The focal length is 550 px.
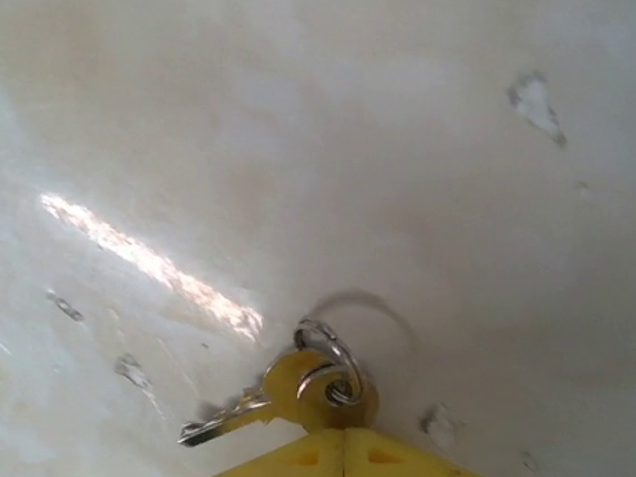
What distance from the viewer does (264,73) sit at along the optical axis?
0.084 meters

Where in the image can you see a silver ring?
(331,368)

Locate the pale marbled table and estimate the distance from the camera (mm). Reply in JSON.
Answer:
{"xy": [480, 122], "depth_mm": 80}

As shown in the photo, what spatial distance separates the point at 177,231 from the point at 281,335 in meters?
0.024

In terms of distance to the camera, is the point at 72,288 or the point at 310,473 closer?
the point at 310,473

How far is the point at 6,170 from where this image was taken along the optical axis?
0.310ft

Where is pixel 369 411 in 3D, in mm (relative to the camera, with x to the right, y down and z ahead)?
(9, 29, 91)

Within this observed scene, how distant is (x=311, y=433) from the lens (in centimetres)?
9.3

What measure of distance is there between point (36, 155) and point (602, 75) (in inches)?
3.54

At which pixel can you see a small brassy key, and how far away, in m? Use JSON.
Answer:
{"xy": [273, 405], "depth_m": 0.094}

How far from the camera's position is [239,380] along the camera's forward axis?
0.095 meters

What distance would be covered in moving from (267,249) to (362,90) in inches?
1.15

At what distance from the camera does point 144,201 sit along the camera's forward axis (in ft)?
0.300

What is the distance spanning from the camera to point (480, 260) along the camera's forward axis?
8.4cm

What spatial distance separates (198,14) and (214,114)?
0.59 inches

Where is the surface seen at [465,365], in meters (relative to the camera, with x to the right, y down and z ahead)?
(0.024, 0.021, 0.088)

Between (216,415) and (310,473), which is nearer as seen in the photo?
(310,473)

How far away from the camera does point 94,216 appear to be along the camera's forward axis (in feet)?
0.307

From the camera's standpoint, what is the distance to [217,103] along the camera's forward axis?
0.284 feet
